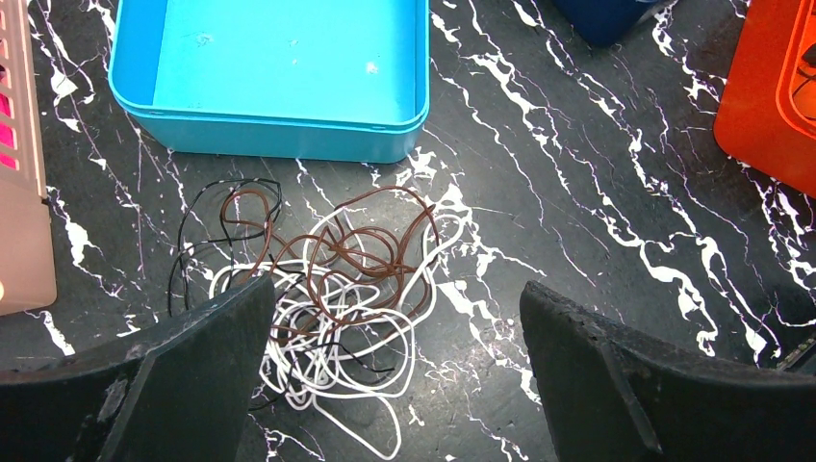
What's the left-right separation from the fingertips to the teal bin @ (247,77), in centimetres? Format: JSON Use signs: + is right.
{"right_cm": -10.7}

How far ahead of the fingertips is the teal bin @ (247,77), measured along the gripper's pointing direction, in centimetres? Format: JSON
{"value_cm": 19.5}

